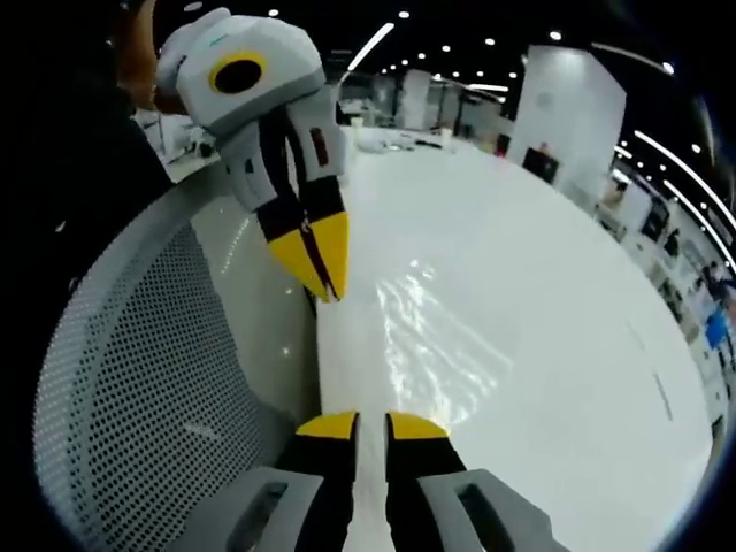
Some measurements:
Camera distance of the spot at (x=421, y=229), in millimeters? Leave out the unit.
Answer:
383
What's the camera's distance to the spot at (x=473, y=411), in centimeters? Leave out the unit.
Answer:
18.1
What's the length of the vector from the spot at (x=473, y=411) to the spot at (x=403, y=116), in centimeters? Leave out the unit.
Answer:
523.2
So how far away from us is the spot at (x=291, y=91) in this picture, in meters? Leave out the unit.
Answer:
0.095
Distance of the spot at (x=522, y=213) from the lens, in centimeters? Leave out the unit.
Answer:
52.8
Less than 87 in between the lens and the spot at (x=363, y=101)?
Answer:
no
